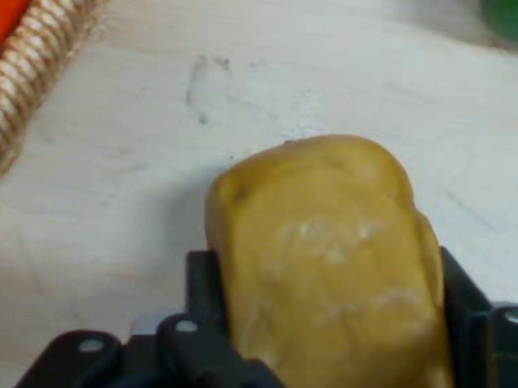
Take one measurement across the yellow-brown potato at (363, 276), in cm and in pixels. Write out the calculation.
Real span ≈ 4.6 cm
Endpoints: (223, 291), (442, 269)
Span in the image = √((442 - 223)² + (291 - 269)²) = 220 px
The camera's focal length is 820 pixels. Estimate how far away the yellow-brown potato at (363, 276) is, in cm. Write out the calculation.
Distance from the camera = focal length × real span / span in the image = 820 × 4.6 / 220 = 17.1 cm
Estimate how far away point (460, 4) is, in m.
0.241
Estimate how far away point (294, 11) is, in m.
0.242
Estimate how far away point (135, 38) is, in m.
0.242
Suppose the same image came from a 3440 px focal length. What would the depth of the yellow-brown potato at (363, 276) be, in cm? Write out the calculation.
Distance from the camera = focal length × real span / span in the image = 3440 × 4.6 / 220 = 71.9 cm
